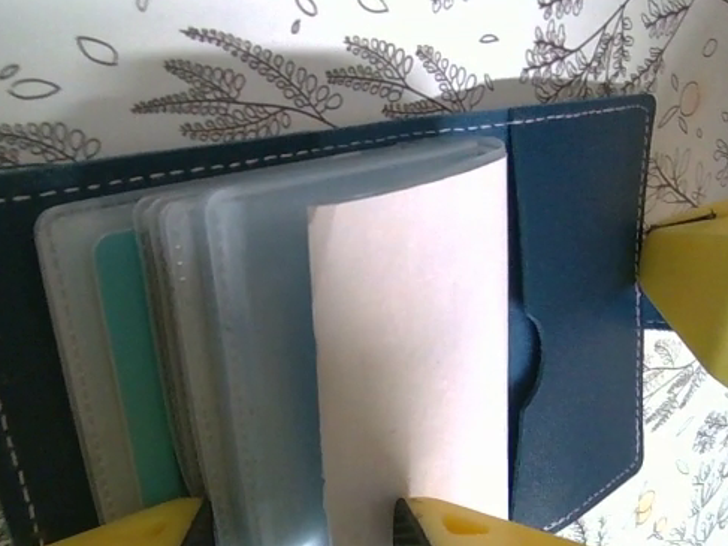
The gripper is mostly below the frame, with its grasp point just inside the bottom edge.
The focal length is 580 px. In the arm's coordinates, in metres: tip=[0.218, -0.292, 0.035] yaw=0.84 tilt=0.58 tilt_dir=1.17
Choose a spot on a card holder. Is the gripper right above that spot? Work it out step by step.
Card holder: pixel (576, 250)
Spot straight below the gripper: (307, 523)
Offset right in the image ≈ 0.079 m
Offset up in the image ≈ 0.035 m
Image right, in the arm's axes = (cos(yaw), sin(yaw)) = (cos(0.84), sin(0.84)) = (0.667, 0.745)
Image up, in the arm's axes = (-sin(yaw), cos(yaw)) = (-0.745, 0.667)
Move = offset right × image right + offset up × image up = 0.079 × (0.667, 0.745) + 0.035 × (-0.745, 0.667) = (0.027, 0.082) m
New position = tip + move = (0.218, -0.292) + (0.027, 0.082) = (0.245, -0.210) m
Length of the move = √(0.027² + 0.082²) = 0.086 m
Lined up (within 0.02 m)? 0.086 ≥ 0.02, so no
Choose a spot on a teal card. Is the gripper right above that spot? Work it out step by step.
Teal card: pixel (135, 355)
Spot straight below the gripper: (307, 523)
Offset right in the image ≈ -0.022 m
Offset up in the image ≈ 0.031 m
Image right, in the arm's axes = (cos(yaw), sin(yaw)) = (cos(0.84), sin(0.84)) = (0.667, 0.745)
Image up, in the arm's axes = (-sin(yaw), cos(yaw)) = (-0.745, 0.667)
Move = offset right × image right + offset up × image up = -0.022 × (0.667, 0.745) + 0.031 × (-0.745, 0.667) = (-0.038, 0.004) m
New position = tip + move = (0.218, -0.292) + (-0.038, 0.004) = (0.180, -0.288) m
Length of the move = √((-0.038)² + 0.004²) = 0.038 m
Lined up (within 0.02 m)? 0.038 ≥ 0.02, so no
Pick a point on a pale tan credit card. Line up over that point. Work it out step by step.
Pale tan credit card: pixel (411, 340)
Spot straight below the gripper: (307, 523)
Offset right in the image ≈ 0.016 m
Offset up in the image ≈ 0.030 m
Image right, in the arm's axes = (cos(yaw), sin(yaw)) = (cos(0.84), sin(0.84)) = (0.667, 0.745)
Image up, in the arm's axes = (-sin(yaw), cos(yaw)) = (-0.745, 0.667)
Move = offset right × image right + offset up × image up = 0.016 × (0.667, 0.745) + 0.030 × (-0.745, 0.667) = (-0.012, 0.032) m
New position = tip + move = (0.218, -0.292) + (-0.012, 0.032) = (0.206, -0.260) m
Length of the move = √((-0.012)² + 0.032²) = 0.034 m
Already lined up (within 0.02 m)? 0.034 ≥ 0.02, so no
